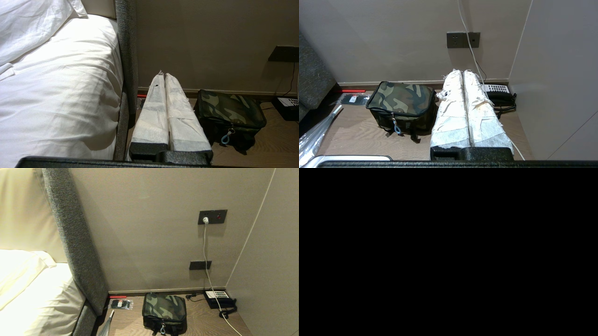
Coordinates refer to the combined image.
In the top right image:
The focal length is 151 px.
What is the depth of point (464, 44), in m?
0.827
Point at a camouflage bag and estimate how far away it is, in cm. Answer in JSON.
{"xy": [401, 102], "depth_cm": 75.7}
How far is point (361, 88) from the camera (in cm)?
105.3
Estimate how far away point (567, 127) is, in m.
0.492
